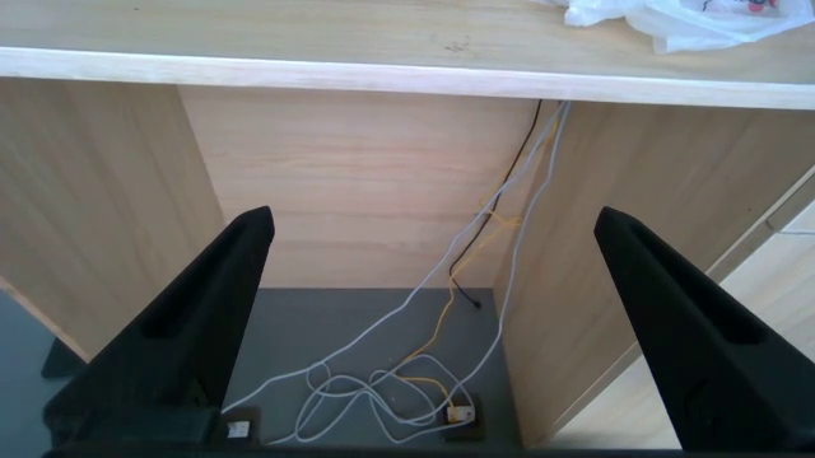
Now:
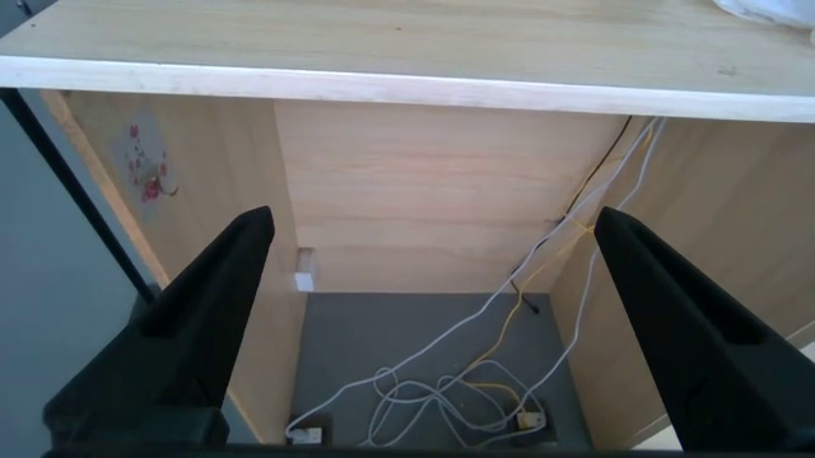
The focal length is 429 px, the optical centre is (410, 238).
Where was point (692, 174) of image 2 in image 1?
[587, 163]
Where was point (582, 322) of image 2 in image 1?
[514, 316]
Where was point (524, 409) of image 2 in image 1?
[451, 402]
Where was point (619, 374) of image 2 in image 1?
[539, 367]
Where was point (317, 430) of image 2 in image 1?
[245, 424]
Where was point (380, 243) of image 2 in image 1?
[311, 237]
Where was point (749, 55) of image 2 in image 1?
[449, 26]
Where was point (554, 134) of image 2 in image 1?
[465, 125]
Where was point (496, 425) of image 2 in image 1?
[423, 419]
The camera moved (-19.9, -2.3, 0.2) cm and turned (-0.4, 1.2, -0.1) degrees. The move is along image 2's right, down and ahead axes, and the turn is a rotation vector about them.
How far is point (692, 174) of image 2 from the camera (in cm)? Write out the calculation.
Match in image 1: (587, 163)
Lens distortion: small
With the camera's turn undone = (587, 163) rotated by (0.4, -1.2, 0.1) degrees = (577, 161)
Shift in x = 577 - 692 = -115 px
Pixels from centre = 577 - 410 = 167 px
Depth = (focal length * move right - pixels from centre * move ahead) / shift = (429 * (-19.9) - 167 * 0.2) / (-115) = (-8537.1 - 33.4) / (-115) = -8570.5 / (-115) = 74.5 cm
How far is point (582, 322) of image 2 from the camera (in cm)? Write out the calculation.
Match in image 1: (514, 316)
Lens distortion: small
With the camera's turn undone = (514, 316) rotated by (0.4, -1.2, 0.1) degrees = (504, 313)
Shift in x = 504 - 582 = -78 px
Pixels from centre = 504 - 410 = 94 px
Depth = (focal length * move right - pixels from centre * move ahead) / shift = (429 * (-19.9) - 94 * 0.2) / (-78) = (-8537.1 - 18.8) / (-78) = -8555.9 / (-78) = 109.7 cm
